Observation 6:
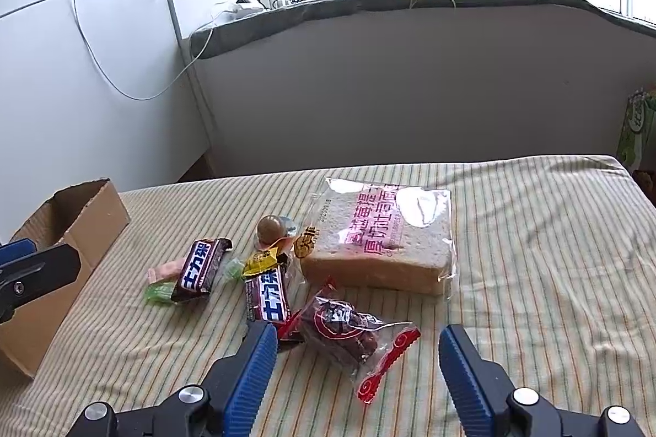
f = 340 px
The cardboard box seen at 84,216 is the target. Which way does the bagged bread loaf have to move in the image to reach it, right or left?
Left

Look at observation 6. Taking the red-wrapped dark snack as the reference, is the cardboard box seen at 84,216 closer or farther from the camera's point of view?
Farther

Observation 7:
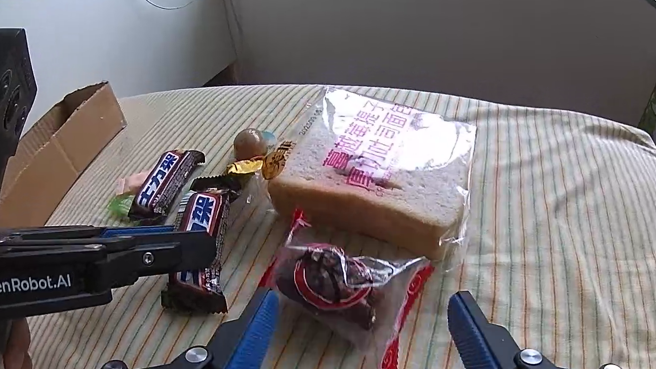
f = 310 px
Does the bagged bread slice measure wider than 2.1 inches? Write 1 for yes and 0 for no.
1

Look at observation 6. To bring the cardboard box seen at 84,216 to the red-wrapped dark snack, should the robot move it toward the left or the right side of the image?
Right

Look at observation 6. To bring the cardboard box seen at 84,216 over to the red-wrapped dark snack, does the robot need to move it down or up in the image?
Down

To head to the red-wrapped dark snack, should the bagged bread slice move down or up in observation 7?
Down

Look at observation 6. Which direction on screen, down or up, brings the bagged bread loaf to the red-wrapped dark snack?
Down

